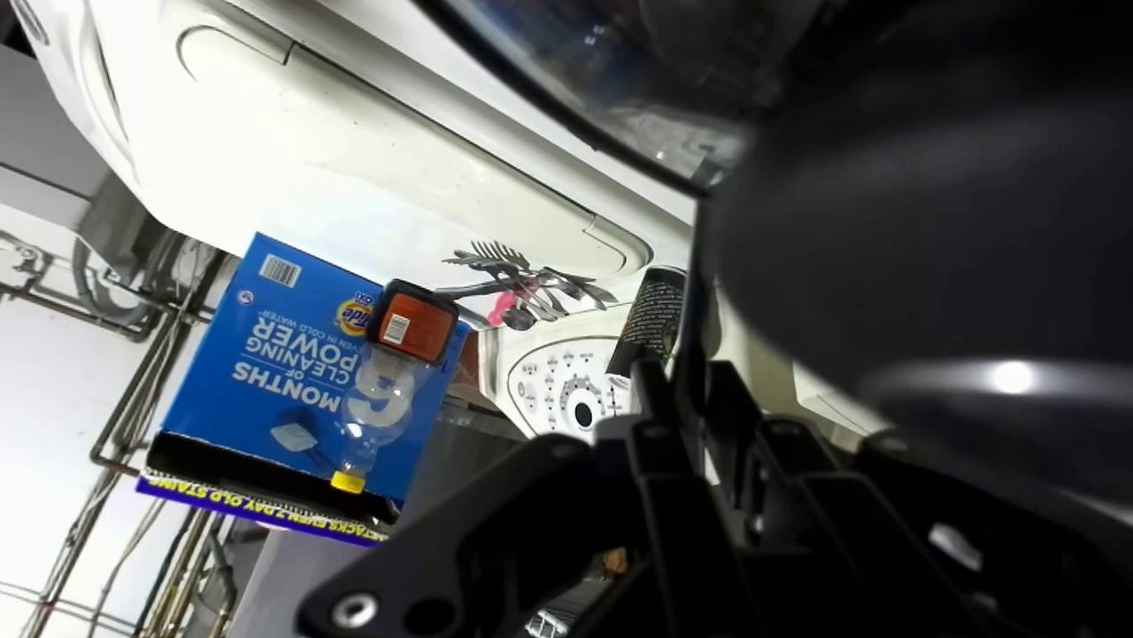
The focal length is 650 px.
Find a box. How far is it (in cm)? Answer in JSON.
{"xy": [250, 441], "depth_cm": 74.6}
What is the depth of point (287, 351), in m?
0.781
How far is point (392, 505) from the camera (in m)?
0.812
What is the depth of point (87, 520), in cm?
188.1
